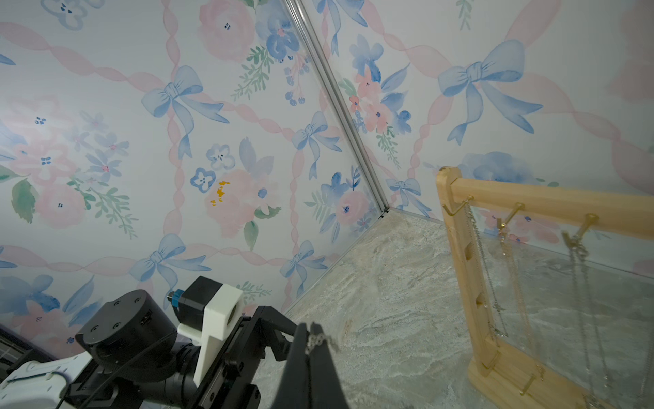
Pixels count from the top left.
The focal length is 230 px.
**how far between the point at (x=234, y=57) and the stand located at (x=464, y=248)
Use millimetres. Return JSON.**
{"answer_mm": 655}

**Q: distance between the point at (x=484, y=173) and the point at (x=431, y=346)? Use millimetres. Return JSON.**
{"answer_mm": 370}

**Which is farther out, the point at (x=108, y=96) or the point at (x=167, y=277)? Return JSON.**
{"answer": "point at (x=167, y=277)"}

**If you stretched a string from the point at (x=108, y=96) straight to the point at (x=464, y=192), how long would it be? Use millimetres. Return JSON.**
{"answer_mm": 695}

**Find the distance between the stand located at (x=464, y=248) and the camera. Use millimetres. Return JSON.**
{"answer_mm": 278}

